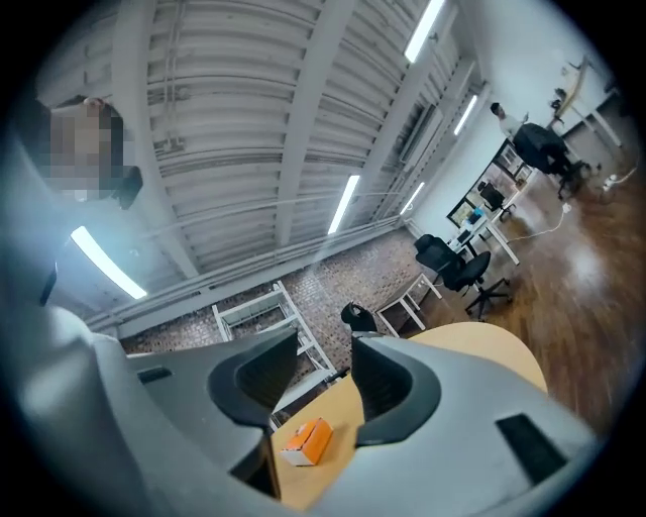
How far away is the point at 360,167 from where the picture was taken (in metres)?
2.738

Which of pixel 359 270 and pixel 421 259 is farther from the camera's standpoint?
pixel 359 270

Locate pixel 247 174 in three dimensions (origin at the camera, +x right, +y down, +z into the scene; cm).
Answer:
(-94.5, -99.5, 167.1)

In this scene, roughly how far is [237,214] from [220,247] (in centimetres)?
71.2

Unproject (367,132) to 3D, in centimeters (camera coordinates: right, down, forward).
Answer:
(75.5, -203.0, 211.0)

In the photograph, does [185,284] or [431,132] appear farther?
[431,132]

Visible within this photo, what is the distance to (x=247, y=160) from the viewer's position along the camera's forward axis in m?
1.528

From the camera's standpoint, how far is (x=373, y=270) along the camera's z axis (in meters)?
3.756

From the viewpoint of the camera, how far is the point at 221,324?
1529 millimetres

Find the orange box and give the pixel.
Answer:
(308, 440)

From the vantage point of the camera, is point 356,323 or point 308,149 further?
point 308,149

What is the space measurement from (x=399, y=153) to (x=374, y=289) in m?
3.242

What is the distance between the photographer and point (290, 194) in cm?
198.0

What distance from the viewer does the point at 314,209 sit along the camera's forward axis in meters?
2.968

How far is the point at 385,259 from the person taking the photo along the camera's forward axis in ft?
13.598

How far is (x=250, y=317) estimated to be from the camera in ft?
7.353

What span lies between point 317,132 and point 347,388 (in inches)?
100.62

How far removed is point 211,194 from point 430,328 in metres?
3.686
